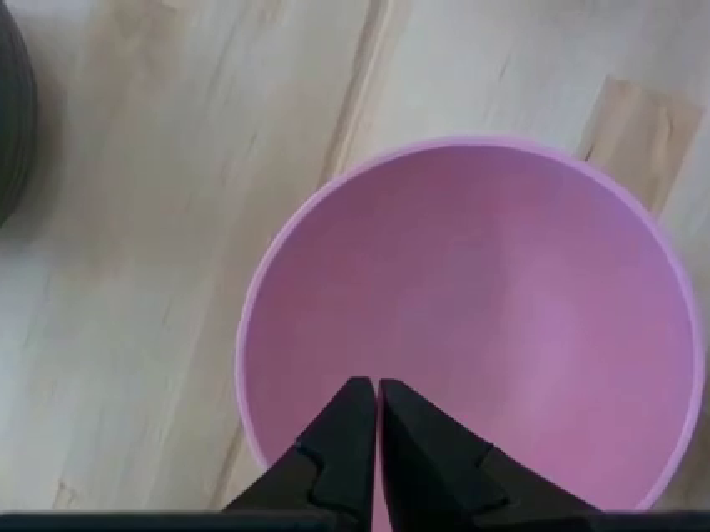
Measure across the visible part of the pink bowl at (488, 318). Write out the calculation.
Real size ≈ 14.2 cm
Opposite edges: (249, 286), (701, 340)
Size in pixels = √((701 − 249)² + (340 − 286)²) = 455 px
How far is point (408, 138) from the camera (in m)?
0.233
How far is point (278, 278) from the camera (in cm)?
17.8
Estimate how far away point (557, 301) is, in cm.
23.8
